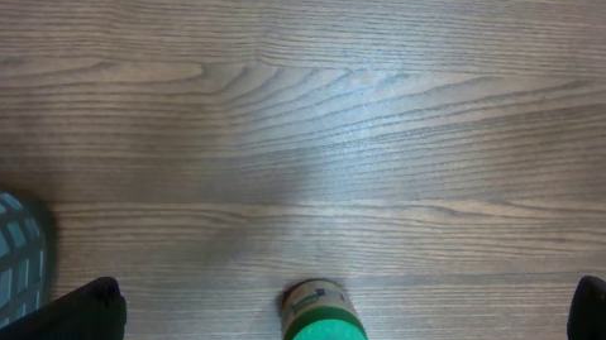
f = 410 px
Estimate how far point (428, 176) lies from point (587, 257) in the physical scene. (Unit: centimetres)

About 19.1 cm.

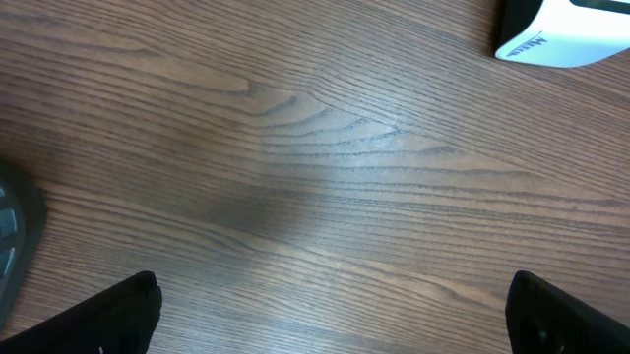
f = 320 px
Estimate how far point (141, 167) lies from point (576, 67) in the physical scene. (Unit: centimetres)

About 39.0 cm.

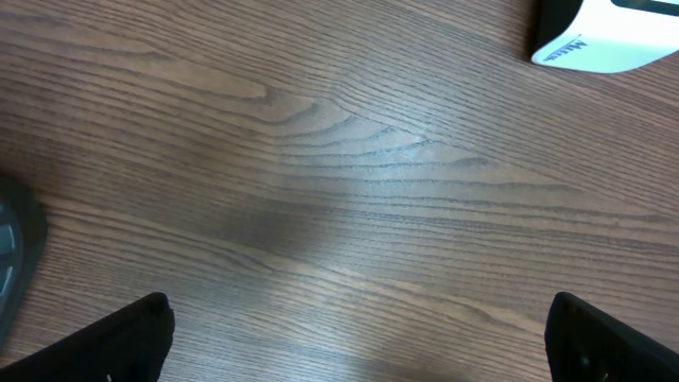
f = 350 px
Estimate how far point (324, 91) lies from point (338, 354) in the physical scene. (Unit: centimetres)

About 21.6 cm.

